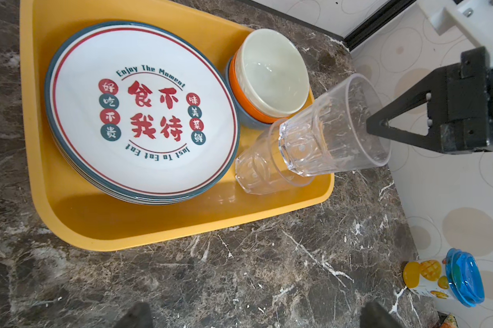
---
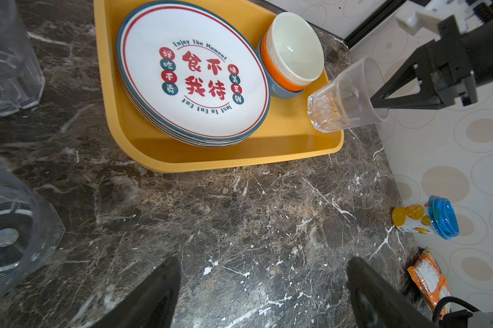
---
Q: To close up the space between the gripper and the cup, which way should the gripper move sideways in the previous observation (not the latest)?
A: right
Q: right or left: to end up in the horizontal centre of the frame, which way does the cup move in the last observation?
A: left
